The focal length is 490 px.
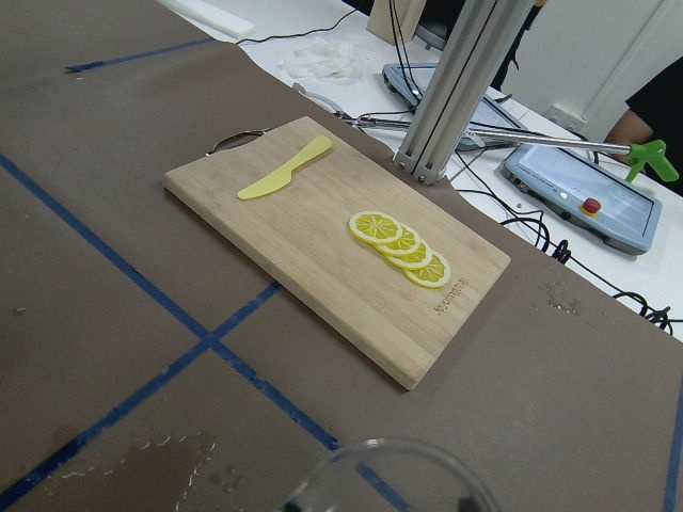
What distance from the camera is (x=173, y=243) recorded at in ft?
1.560

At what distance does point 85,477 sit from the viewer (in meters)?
0.320

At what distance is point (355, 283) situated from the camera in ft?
1.592

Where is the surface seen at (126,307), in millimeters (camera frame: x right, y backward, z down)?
(-181, -414, 45)

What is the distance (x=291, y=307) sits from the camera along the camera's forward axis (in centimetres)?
46.4

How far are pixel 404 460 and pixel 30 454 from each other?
0.265 meters

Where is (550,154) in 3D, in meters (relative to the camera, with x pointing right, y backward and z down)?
(0.428, -1.018, -0.207)

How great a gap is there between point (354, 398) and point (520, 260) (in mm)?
311

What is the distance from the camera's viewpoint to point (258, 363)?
1.359ft

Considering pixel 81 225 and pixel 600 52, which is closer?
pixel 81 225

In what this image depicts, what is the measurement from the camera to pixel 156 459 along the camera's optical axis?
1.115ft

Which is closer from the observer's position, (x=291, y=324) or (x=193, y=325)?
(x=193, y=325)

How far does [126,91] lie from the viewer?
0.624 meters

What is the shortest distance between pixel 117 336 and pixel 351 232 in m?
0.250

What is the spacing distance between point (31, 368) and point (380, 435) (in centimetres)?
26.8

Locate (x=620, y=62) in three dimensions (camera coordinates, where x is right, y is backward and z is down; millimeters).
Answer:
(1185, -2099, -820)

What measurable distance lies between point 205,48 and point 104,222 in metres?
0.403

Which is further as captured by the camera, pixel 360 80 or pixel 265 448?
pixel 360 80

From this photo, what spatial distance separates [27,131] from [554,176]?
0.863 meters

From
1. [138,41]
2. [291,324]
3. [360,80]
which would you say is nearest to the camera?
[291,324]

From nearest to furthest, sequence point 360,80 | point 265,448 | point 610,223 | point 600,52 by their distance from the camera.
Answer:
point 265,448 < point 610,223 < point 360,80 < point 600,52

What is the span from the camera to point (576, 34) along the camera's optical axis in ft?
7.001

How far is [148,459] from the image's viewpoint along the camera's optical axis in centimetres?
33.8
